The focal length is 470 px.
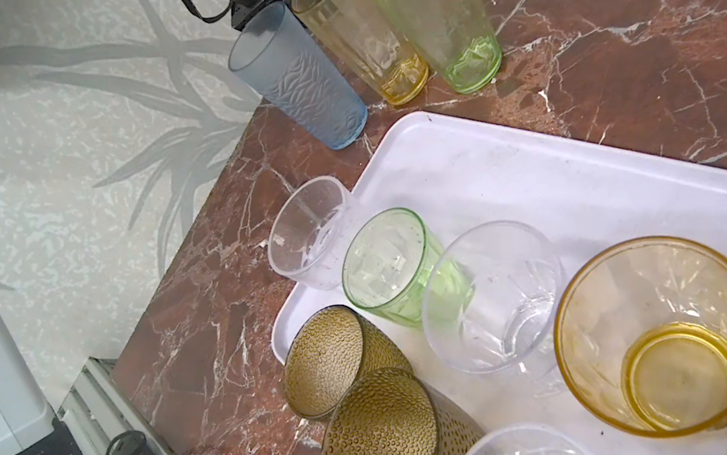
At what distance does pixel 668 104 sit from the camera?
1.076 feet

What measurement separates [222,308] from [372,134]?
0.865 ft

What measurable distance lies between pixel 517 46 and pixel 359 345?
0.32 meters

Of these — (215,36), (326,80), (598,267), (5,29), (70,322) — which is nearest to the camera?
(598,267)

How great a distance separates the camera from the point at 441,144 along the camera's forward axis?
46.7 cm

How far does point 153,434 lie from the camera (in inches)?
22.31

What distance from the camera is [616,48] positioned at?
38.2cm

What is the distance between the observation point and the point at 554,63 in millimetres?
421

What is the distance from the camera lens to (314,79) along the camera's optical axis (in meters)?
0.51

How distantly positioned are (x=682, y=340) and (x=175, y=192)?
749 mm

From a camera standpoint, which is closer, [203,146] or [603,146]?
[603,146]

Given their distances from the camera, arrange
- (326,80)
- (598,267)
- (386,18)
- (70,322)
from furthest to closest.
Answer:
(70,322)
(326,80)
(386,18)
(598,267)

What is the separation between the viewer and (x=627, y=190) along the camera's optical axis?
1.037ft

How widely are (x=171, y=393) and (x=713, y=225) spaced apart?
0.57m

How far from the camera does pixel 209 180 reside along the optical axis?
0.85 metres

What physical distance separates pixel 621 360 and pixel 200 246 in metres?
0.58

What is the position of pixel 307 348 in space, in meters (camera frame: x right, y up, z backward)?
(-0.038, -0.082, -0.348)

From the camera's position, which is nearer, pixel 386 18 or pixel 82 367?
pixel 386 18

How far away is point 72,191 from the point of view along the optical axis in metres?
0.73

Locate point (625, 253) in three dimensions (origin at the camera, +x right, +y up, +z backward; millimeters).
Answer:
(125, -12, -211)

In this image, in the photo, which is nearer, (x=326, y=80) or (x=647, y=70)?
(x=647, y=70)

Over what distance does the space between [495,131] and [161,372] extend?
483mm

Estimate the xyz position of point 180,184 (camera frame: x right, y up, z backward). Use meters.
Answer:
(-0.286, 0.062, -0.818)
